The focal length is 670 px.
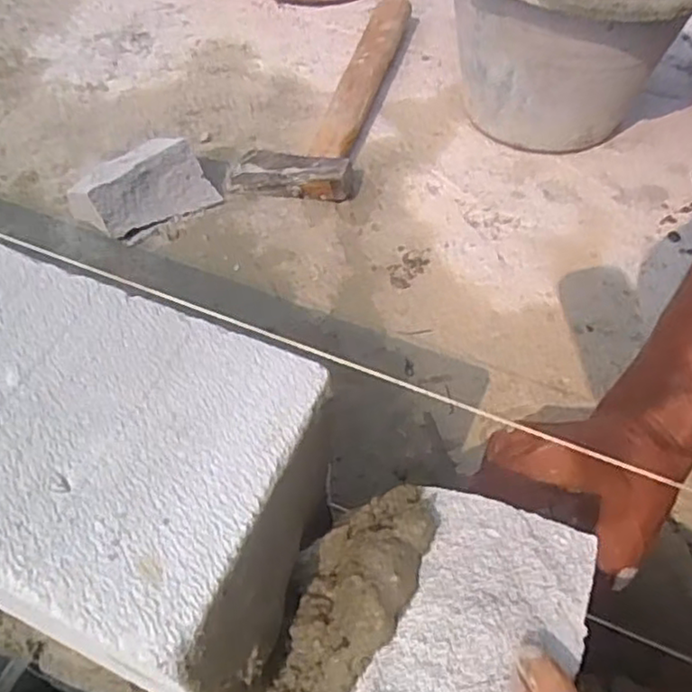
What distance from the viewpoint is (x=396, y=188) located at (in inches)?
24.30

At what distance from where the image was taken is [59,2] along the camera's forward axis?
83.3cm

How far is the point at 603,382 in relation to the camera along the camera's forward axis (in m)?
0.496

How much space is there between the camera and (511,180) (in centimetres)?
62.8

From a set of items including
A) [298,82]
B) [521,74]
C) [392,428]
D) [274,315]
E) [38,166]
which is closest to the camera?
[392,428]

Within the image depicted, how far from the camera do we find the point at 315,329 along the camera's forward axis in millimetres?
519

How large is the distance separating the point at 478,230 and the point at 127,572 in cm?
47.6

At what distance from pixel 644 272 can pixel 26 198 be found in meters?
0.557

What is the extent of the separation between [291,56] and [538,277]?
409 mm

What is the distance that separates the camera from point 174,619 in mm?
170

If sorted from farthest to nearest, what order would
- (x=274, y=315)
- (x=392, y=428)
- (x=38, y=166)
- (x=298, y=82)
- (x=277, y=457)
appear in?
1. (x=298, y=82)
2. (x=38, y=166)
3. (x=274, y=315)
4. (x=392, y=428)
5. (x=277, y=457)

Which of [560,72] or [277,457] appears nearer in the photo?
[277,457]

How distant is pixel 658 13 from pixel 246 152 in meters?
0.362

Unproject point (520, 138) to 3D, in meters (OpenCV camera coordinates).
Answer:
(0.165, -0.198, 0.639)

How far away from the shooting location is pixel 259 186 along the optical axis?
0.608m

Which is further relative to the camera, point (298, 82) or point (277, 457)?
point (298, 82)

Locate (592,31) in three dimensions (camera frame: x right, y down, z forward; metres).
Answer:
(0.190, -0.244, 0.522)

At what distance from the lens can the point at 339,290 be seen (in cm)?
54.2

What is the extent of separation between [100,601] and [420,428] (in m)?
0.319

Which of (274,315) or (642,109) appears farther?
(642,109)

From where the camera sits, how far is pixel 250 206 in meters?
0.603

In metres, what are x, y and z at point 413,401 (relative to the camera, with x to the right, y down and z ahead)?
(0.047, 0.039, 0.477)

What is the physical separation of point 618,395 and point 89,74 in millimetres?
665
